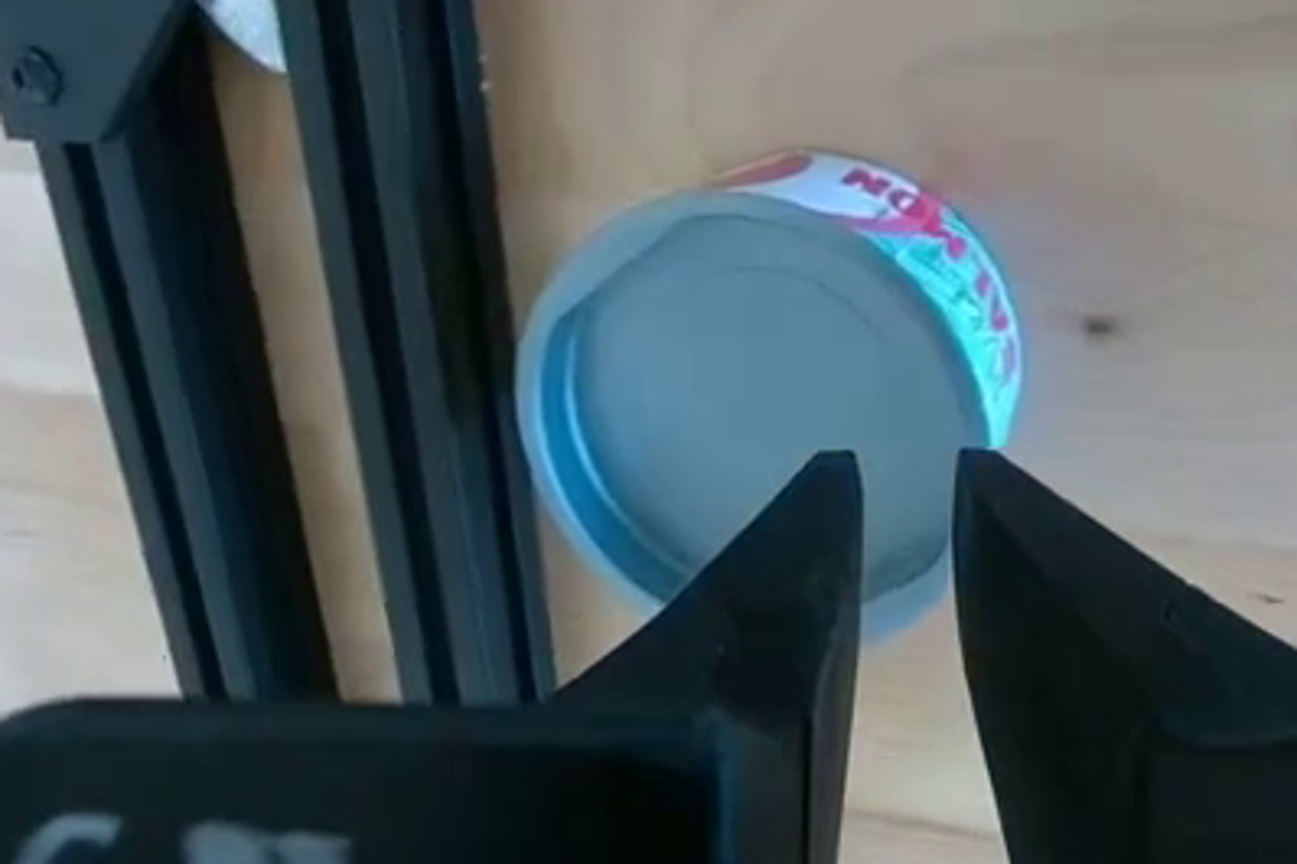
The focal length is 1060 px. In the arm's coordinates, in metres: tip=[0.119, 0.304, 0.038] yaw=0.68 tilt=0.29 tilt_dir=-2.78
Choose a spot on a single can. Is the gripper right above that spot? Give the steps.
Single can: pixel (767, 418)
Where the gripper would land: (932, 426)
Error right in the picture ≈ -0.022 m
Error up in the picture ≈ -0.002 m
Picture right, in the arm's axes = (cos(yaw), sin(yaw)) = (cos(0.68), sin(0.68)) = (0.778, 0.629)
Picture up, in the arm's axes = (-sin(yaw), cos(yaw)) = (-0.629, 0.778)
Move = error right · picture right + error up · picture up = -0.022 · (0.778, 0.629) + (-0.002) · (-0.629, 0.778) = (-0.016, -0.015) m
Target = tip + move = (0.119, 0.304) + (-0.016, -0.015) = (0.103, 0.289) m
Length of the move = √((-0.016)² + (-0.015)²) = 0.022 m
Lined up (within 0.02 m)? 0.022 ≥ 0.02, so no
